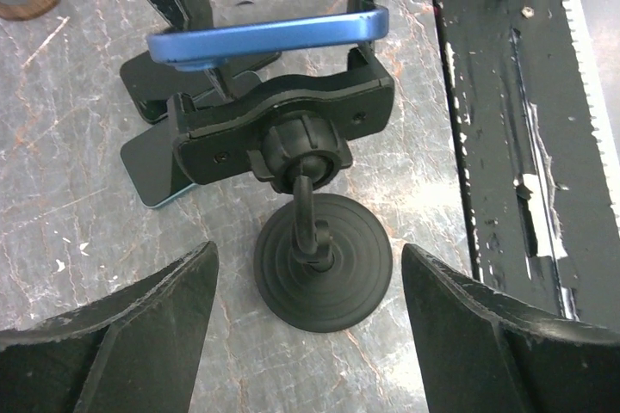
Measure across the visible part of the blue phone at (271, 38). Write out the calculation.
Physical size: about 6.7 cm
Opposite edges: (151, 55), (389, 23)
Size in the image = sqrt((389 - 151)^2 + (55 - 23)^2) = 240 px
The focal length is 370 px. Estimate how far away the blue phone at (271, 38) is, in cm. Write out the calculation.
Depth = focal length * physical size / size in the image = 370 * 6.7 / 240 = 10.3 cm
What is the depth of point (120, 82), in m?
0.361
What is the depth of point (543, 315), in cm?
8.3
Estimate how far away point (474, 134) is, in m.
0.327
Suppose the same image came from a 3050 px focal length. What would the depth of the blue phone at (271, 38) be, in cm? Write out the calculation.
Depth = focal length * physical size / size in the image = 3050 * 6.7 / 240 = 85.1 cm
